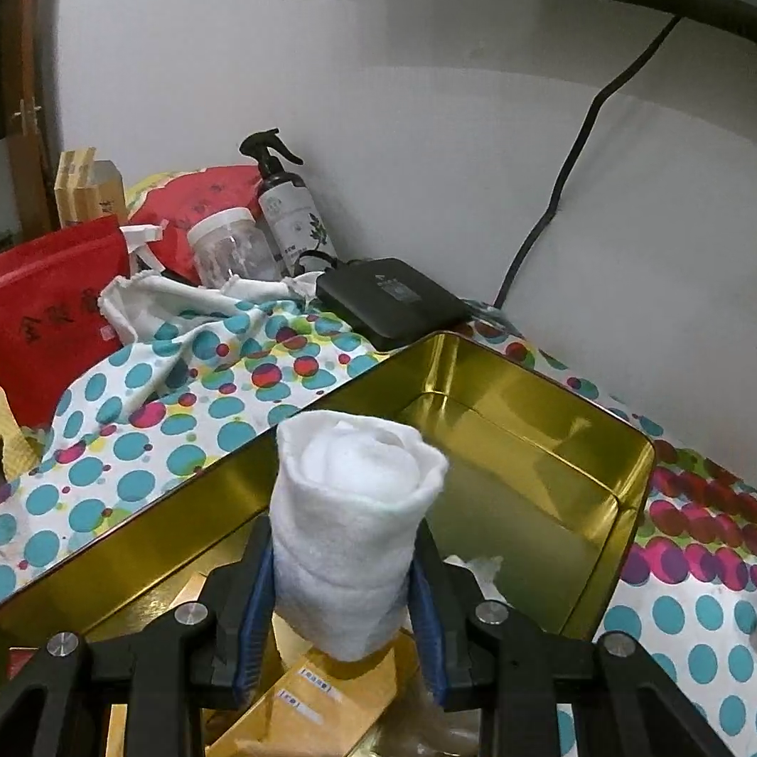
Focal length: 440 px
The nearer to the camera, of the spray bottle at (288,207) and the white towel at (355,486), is the white towel.
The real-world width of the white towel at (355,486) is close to 3 cm.
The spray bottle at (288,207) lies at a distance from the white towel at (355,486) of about 40 cm.
